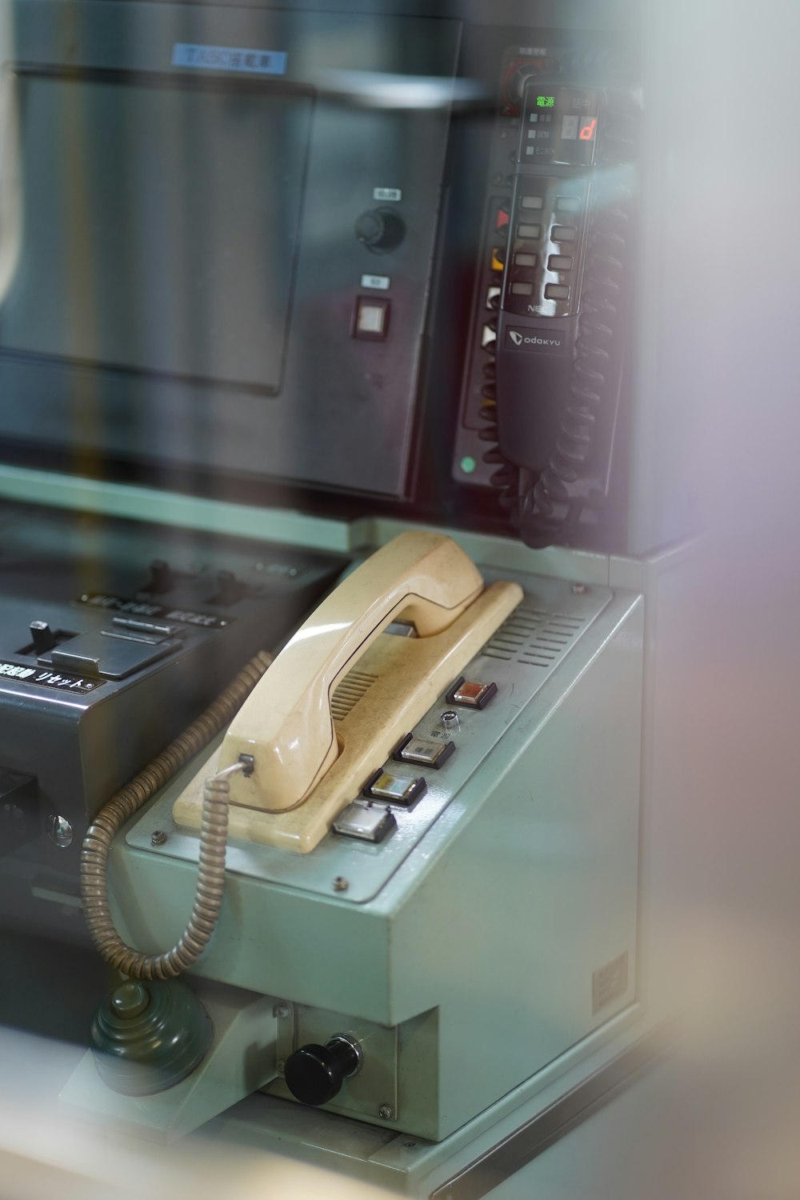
The push button array at [398, 786] is at a depth of 964 mm.
The straight-line distance between the spot at pixel [260, 214] and the beige telephone handset at [364, 684] is 311 mm.
The estimated depth of the coiled intercom cord at [586, 374] from the camera is 1049 mm.
The black intercom handset at [554, 298] lies at a distance from the coiled intercom cord at [586, 374] of about 43 mm.
The intercom control panel at [414, 754] appears at a camera distance of 983 mm.
